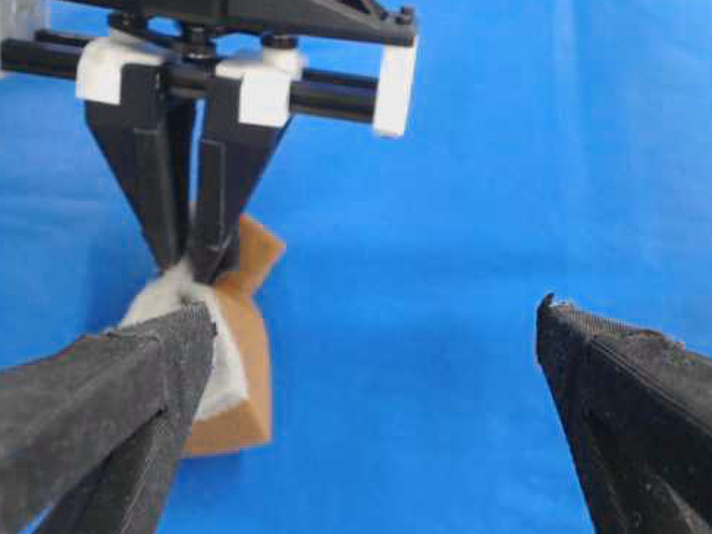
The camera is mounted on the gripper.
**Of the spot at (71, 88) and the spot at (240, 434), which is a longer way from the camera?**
Between the spot at (71, 88) and the spot at (240, 434), the object deeper in the scene is the spot at (71, 88).

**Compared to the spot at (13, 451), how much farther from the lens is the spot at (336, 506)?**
The additional distance from the camera to the spot at (336, 506), beyond the spot at (13, 451), is 239 mm.

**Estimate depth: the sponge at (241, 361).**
The picture puts the sponge at (241, 361) at a depth of 303 mm.

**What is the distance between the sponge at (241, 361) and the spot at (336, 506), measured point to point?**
In the real scene, the sponge at (241, 361) and the spot at (336, 506) are separated by 70 mm, point to point.

